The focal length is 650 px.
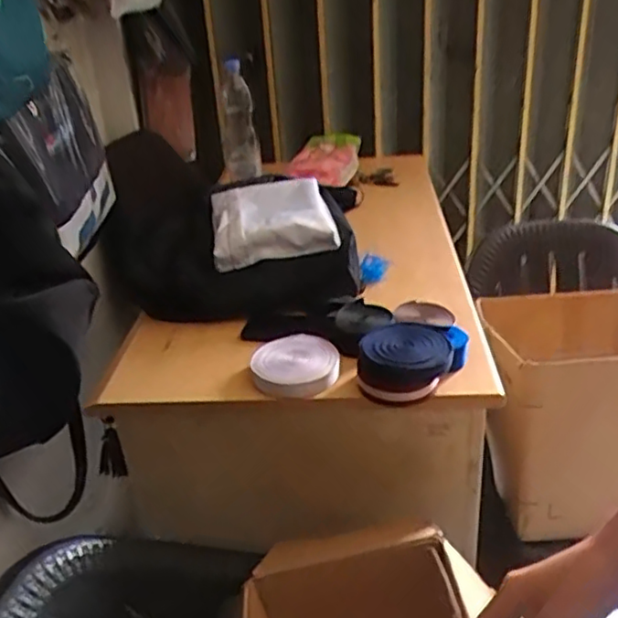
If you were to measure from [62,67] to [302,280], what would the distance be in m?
0.608

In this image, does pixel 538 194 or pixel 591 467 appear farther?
pixel 538 194

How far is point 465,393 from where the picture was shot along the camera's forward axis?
904mm

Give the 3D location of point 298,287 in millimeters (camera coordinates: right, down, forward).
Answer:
(-18, -37, 1121)

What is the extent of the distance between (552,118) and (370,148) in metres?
0.612

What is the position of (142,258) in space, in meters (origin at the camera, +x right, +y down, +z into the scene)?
(-0.349, -0.106, 1.368)

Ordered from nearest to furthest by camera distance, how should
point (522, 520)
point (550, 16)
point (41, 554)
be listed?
point (41, 554)
point (522, 520)
point (550, 16)

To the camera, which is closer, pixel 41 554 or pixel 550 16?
pixel 41 554

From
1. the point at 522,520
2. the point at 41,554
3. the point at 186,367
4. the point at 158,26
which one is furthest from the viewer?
the point at 158,26

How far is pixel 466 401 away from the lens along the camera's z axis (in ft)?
2.967

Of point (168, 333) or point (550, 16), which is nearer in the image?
point (168, 333)

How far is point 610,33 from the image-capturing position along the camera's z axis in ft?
6.471

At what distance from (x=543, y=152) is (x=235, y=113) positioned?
104.1cm

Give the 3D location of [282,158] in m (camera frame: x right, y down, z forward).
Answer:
(-0.083, -0.481, 2.093)

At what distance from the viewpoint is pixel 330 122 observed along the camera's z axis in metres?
1.992

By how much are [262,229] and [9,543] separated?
671 millimetres

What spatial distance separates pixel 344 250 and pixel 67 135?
1.874 ft

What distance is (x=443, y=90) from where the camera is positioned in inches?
80.44

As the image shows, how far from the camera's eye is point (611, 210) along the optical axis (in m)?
2.203

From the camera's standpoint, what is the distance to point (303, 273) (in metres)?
1.132

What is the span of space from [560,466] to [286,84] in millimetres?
1441

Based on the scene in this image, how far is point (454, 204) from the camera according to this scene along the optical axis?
212.8 centimetres

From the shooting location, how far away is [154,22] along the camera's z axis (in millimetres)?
1647
